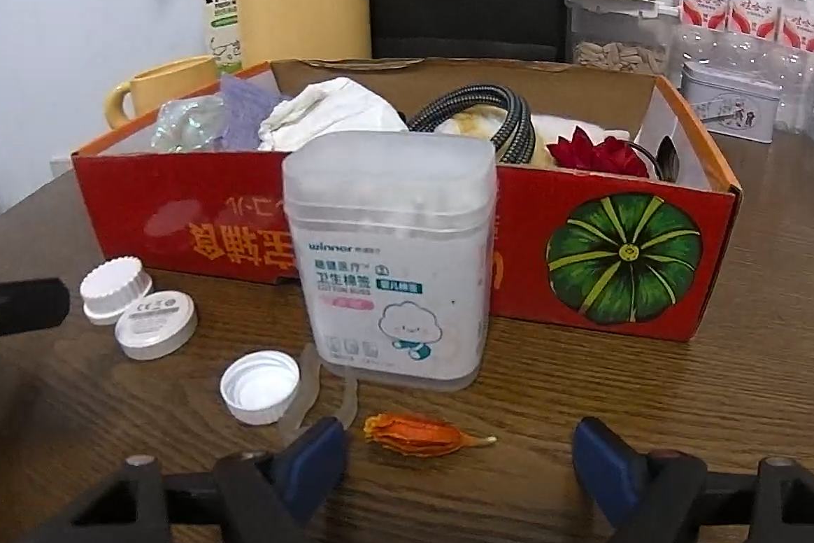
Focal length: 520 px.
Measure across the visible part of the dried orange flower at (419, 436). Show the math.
Physical span ≈ 4.2 cm
Endpoints: (362, 429), (489, 446)
Span in pixels = √((489 − 362)² + (446 − 429)²) = 128 px
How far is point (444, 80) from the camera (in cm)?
37.7
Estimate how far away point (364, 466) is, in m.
0.159
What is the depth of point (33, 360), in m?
0.192
